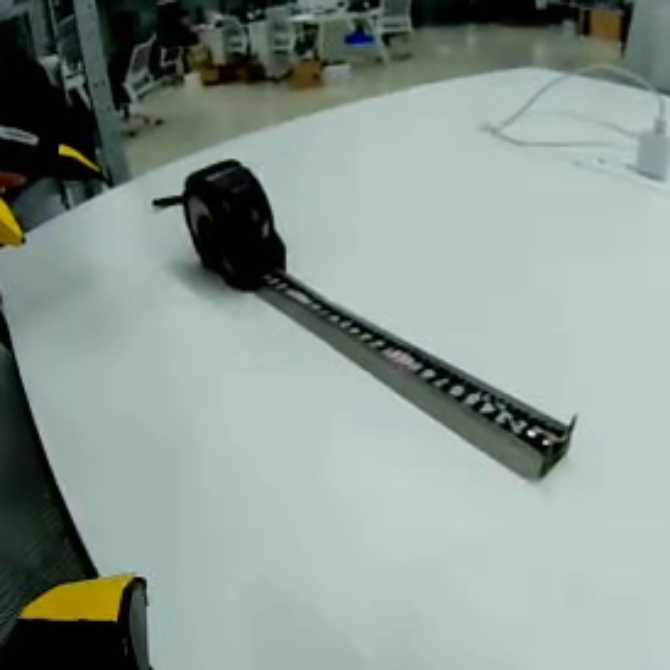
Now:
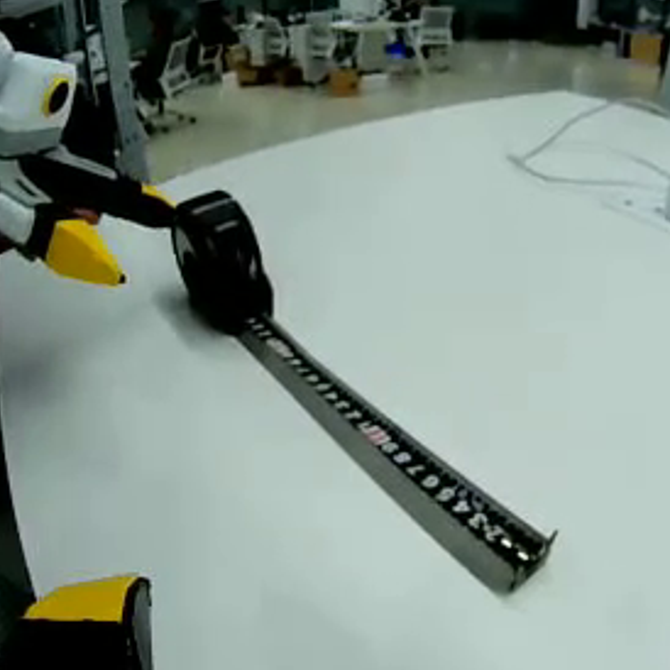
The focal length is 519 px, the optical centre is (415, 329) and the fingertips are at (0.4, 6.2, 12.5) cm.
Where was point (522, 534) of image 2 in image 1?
[545, 425]
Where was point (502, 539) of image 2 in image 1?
[527, 431]
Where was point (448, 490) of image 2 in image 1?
[473, 395]
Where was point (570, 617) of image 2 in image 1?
[590, 513]
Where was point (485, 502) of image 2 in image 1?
[508, 402]
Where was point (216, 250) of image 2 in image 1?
[232, 211]
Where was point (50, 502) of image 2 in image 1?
[85, 448]
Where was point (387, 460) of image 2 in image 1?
[413, 378]
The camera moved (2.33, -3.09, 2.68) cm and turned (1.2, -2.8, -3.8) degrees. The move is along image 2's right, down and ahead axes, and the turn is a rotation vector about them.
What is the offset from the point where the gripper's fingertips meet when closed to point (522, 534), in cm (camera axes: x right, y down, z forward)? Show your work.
Same point in image 1: (545, 425)
Lens distortion: too large to triangulate
Estimated depth ≈ 19.9 cm
Right of the camera ≈ 4.4 cm
Down from the camera ≈ 8.5 cm
From the fingertips = (right, down, depth) - fingertips = (4.4, 8.5, 19.9) - (0.4, 6.2, 12.5) = (4.0, 2.3, 7.4) cm
If I closed now, would that point be between the fingertips? no
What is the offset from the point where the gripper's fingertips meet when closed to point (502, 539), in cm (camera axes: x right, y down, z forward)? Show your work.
Same point in image 1: (527, 431)
Lens distortion: too large to triangulate
Estimated depth ≈ 19.8 cm
Right of the camera ≈ 3.6 cm
Down from the camera ≈ 8.6 cm
From the fingertips = (right, down, depth) - fingertips = (3.6, 8.6, 19.8) - (0.4, 6.2, 12.5) = (3.2, 2.4, 7.3) cm
If I closed now, would that point be between the fingertips? no
